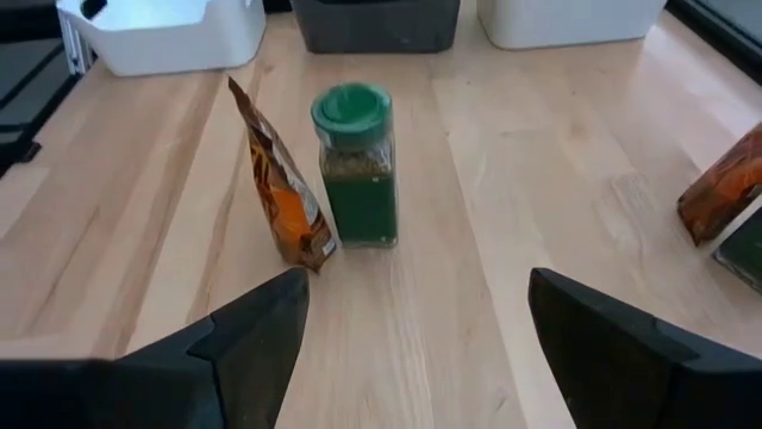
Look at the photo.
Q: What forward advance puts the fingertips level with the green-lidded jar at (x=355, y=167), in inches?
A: About 4.6 in, forward only.
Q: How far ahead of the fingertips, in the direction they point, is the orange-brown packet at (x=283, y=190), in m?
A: Close to 0.103 m.
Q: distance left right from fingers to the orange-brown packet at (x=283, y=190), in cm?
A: 6.4 cm to the left.
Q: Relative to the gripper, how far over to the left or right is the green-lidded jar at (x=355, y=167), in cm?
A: 2.6 cm to the left or so.
